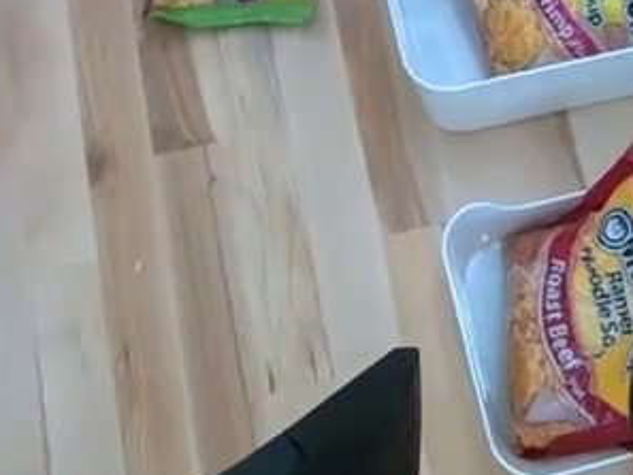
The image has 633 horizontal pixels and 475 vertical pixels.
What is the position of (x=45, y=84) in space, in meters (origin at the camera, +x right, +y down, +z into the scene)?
(-0.172, -0.100, 0.503)

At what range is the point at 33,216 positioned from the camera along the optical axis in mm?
484

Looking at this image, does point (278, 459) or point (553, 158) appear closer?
point (278, 459)

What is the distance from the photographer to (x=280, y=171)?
17.91 inches

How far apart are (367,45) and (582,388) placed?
264 millimetres

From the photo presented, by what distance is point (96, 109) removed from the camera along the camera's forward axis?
1.613 feet

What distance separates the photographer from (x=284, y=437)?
0.251 ft

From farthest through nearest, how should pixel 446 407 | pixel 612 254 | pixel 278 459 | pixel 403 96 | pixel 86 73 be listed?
1. pixel 86 73
2. pixel 403 96
3. pixel 446 407
4. pixel 612 254
5. pixel 278 459

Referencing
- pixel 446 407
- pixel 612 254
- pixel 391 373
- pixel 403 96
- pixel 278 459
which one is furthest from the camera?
pixel 403 96

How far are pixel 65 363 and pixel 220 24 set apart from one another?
235 millimetres

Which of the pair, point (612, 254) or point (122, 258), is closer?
point (612, 254)

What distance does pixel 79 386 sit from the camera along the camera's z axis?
453 mm

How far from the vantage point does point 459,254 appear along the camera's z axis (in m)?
0.39

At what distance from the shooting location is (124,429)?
0.44 metres

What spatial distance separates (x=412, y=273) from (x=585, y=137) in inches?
5.46

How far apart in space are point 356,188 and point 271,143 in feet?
0.21

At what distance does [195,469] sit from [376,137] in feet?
0.75

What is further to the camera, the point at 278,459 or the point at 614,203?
the point at 614,203

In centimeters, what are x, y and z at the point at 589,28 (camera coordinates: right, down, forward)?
(14.9, -11.6, 36.3)

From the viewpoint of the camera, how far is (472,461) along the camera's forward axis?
0.39 m

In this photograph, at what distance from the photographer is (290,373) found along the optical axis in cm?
42.6

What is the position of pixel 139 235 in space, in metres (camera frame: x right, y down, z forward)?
(-0.106, -0.001, 0.466)

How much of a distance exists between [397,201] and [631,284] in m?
0.16
